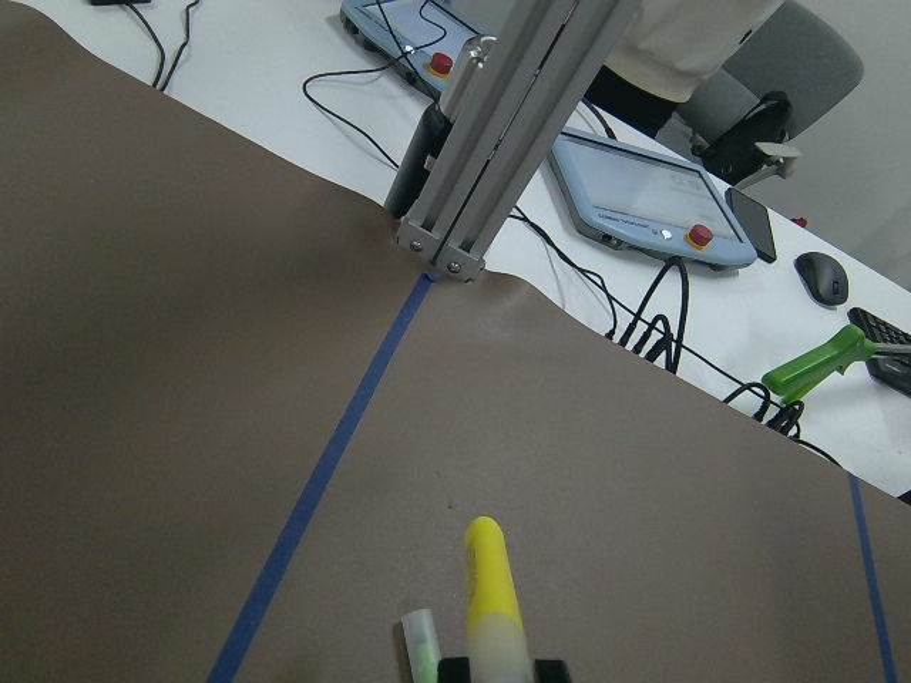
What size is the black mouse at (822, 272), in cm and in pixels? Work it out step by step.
Real span ~ 9.5 cm
Opposite edges: (811, 252), (839, 304)
Span in the image = sqrt((839 - 811)**2 + (304 - 252)**2) = 59 px
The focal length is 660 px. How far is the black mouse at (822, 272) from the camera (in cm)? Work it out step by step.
Depth = focal length * real span / span in the image = 660 * 9.5 / 59 = 106.3 cm
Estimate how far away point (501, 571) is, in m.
0.191
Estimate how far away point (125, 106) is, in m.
0.478
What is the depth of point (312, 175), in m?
0.516
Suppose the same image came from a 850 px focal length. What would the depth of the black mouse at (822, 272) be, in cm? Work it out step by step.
Depth = focal length * real span / span in the image = 850 * 9.5 / 59 = 136.9 cm
